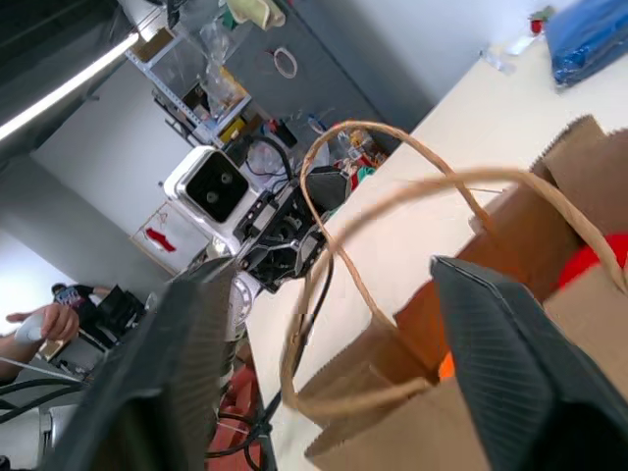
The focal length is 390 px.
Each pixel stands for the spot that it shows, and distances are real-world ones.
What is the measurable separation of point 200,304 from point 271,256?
0.619 feet

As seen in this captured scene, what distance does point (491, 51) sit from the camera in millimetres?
837

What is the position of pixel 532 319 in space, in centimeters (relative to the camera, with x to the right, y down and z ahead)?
(3.9, 1.5, 6.7)

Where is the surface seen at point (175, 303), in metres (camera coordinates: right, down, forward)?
(-0.025, 0.013, 0.072)

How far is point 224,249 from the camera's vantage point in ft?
0.926

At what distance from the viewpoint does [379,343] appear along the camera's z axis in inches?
9.99

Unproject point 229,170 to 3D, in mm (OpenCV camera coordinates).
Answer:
(-55, -45, 268)

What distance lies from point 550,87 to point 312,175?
495 mm

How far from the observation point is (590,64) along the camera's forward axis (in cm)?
50.3

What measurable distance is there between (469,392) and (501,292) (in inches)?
0.94

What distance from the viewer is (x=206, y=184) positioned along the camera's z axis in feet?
0.847

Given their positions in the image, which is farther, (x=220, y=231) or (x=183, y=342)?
(x=220, y=231)

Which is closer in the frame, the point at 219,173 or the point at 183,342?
the point at 183,342

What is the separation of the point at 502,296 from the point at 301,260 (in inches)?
7.35

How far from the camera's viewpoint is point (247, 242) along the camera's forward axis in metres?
0.268

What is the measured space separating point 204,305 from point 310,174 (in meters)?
0.220

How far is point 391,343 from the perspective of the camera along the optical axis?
25.3 centimetres

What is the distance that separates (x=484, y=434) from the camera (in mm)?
76

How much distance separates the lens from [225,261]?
0.097 metres

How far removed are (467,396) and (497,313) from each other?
0.024 m
